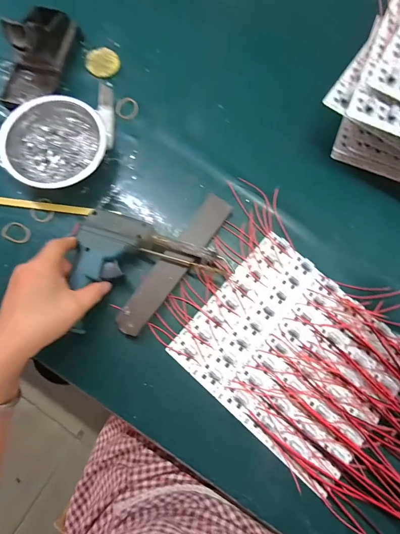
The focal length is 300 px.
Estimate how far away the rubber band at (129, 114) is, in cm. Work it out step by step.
Edge pixels: (114, 108), (138, 108)
Real span ≈ 3.4 cm
Span in pixels = 138 - 114 = 24 px
Distance from the camera = focal length × real span / span in pixels = 300 × 3.4 / 24 = 42.5 cm
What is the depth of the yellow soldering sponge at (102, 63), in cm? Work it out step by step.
Edge pixels: (85, 63), (120, 63)
Real span ≈ 5.2 cm
Span in pixels = 120 - 85 = 35 px
Distance from the camera = focal length × real span / span in pixels = 300 × 5.2 / 35 = 44.6 cm
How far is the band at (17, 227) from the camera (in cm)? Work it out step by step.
Edge pixels: (3, 227), (29, 240)
Real span ≈ 3.7 cm
Span in pixels = √((29 - 3)² + (240 - 227)²) = 29 px
Distance from the camera = focal length × real span / span in pixels = 300 × 3.7 / 29 = 38.3 cm
